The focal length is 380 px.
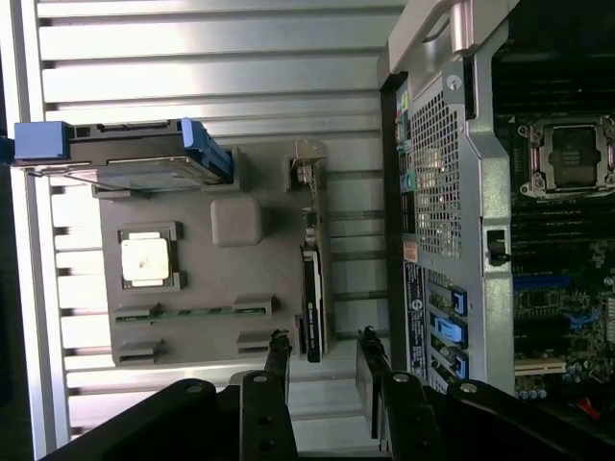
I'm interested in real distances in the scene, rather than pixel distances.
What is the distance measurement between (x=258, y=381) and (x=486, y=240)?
0.159 meters

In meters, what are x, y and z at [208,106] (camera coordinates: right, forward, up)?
(-0.096, 0.367, 0.125)

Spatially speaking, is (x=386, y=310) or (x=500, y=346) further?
(x=386, y=310)

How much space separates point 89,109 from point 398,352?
0.383 meters

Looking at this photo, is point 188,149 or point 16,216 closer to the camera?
point 188,149

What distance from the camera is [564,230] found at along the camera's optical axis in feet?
1.178

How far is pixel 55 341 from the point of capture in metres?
0.370

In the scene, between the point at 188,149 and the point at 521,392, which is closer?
the point at 188,149

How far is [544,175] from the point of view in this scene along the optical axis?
0.355m

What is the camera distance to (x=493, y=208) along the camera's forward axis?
0.206 m

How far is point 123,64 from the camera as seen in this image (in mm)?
364

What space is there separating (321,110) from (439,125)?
142mm

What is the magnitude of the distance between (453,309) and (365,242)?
14.1 centimetres

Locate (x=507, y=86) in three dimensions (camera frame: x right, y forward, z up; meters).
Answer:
(0.188, 0.350, 0.138)

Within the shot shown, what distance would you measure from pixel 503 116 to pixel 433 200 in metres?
0.147

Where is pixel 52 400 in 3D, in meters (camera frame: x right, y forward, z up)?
(-0.256, 0.376, -0.167)

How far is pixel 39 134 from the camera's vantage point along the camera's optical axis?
20.6cm

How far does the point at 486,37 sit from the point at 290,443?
8.83 inches

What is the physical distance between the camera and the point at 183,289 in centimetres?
36.5

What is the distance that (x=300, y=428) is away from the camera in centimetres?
37.9

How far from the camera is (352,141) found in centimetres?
37.1
